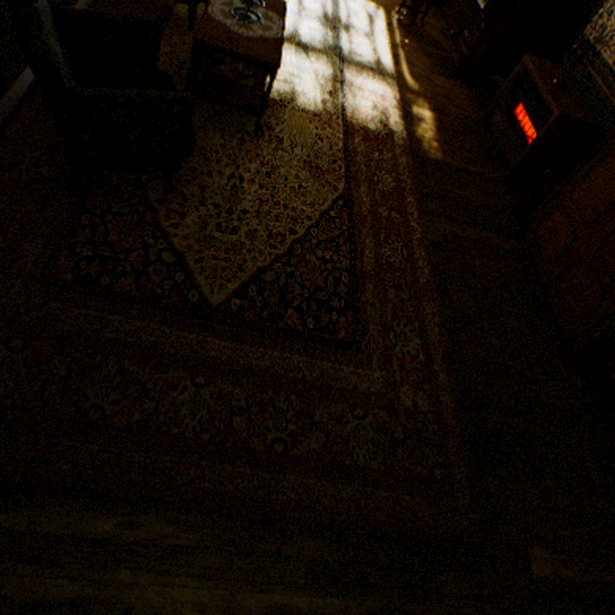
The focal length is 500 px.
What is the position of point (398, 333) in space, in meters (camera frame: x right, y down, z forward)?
(0.64, 0.16, 3.62)

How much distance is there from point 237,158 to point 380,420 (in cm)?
235

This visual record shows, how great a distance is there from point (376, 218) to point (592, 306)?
1.78 meters

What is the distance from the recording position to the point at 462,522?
3026 millimetres

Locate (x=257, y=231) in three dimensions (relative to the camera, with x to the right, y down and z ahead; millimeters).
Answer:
(-370, -588, 3708)

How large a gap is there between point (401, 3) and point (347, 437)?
6641 millimetres

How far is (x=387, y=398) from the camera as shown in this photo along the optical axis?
3.30 metres

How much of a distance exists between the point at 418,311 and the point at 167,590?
2.36m

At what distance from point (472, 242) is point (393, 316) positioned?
141cm

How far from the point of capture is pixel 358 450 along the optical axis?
303cm

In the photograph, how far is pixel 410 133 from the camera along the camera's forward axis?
532cm

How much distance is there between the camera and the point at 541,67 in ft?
17.4

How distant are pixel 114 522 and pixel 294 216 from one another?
2.37 meters

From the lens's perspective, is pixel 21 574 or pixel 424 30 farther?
pixel 424 30

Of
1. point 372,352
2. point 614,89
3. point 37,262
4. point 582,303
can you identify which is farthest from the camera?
point 614,89

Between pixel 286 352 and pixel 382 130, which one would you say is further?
pixel 382 130

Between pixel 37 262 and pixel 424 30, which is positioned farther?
pixel 424 30

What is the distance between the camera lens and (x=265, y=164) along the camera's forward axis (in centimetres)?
416

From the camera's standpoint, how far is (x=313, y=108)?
4890 mm

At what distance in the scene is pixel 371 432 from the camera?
313 cm

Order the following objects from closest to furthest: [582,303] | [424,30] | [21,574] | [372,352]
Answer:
[21,574], [372,352], [582,303], [424,30]

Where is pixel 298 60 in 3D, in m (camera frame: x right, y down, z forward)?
(-0.09, -2.79, 5.35)

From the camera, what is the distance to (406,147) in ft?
16.6
